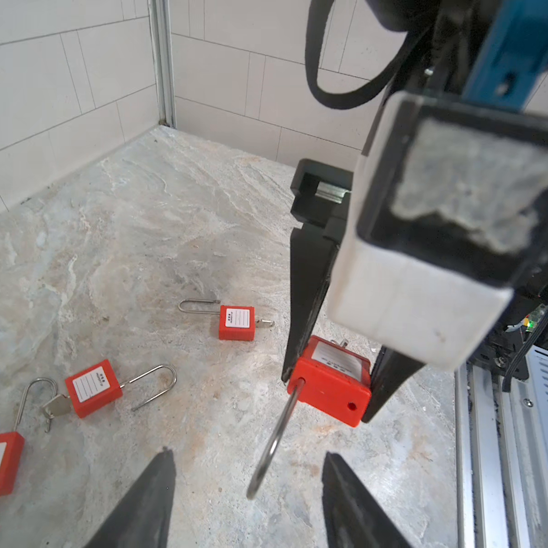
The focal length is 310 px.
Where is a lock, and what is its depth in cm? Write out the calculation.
Position in the image: (238, 322)
Edges: (221, 339), (228, 305)
Size in pixels = sqrt((228 - 221)^2 + (339 - 305)^2) = 35 px
Physical size: about 4.2 cm
Depth = focal length * physical size / size in pixels = 310 * 4.2 / 35 = 37.2 cm
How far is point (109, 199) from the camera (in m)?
0.56
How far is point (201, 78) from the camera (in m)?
0.74
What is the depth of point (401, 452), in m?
0.33
